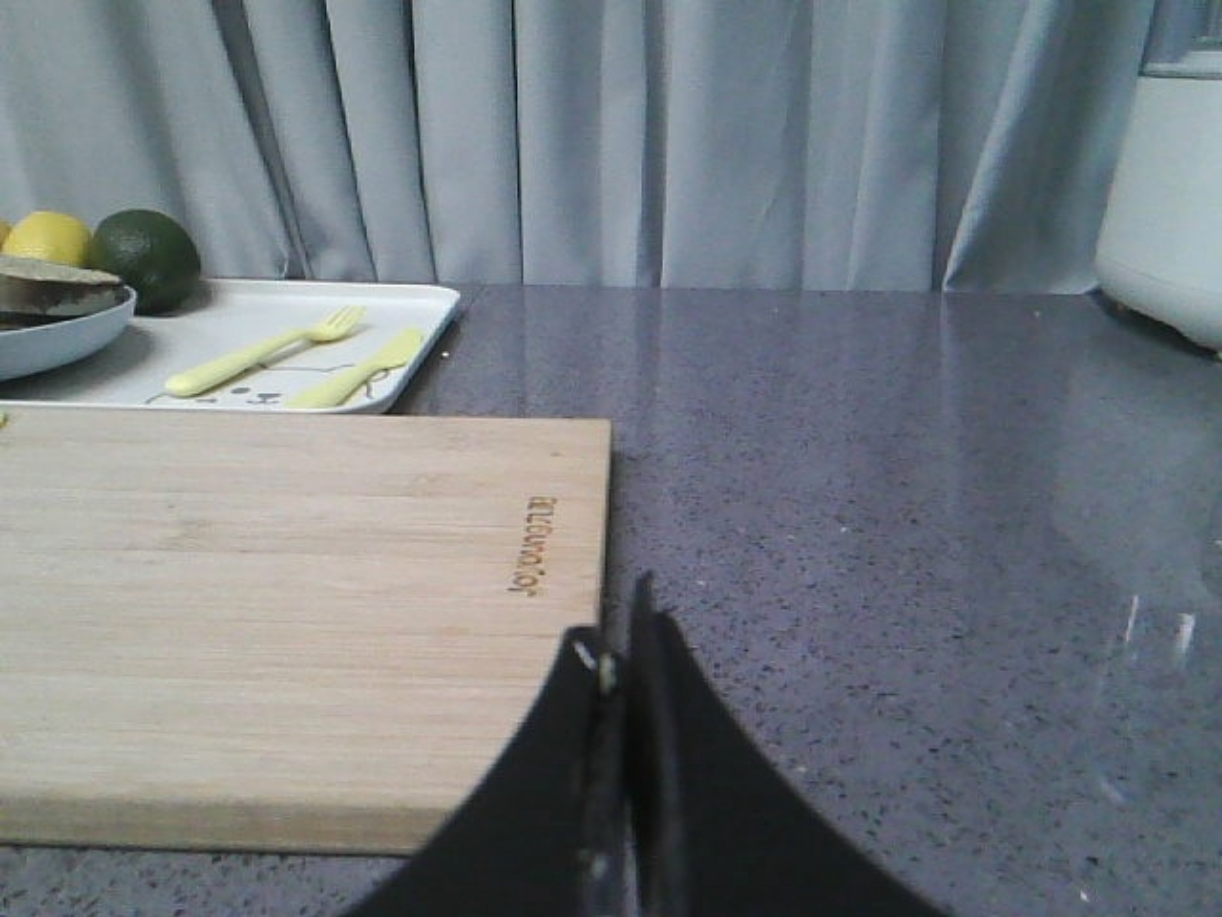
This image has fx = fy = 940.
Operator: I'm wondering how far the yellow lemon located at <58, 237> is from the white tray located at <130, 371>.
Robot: Roughly 18.1 cm in a straight line.
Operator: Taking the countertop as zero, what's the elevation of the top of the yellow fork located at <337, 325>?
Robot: It reaches 1.6 cm.
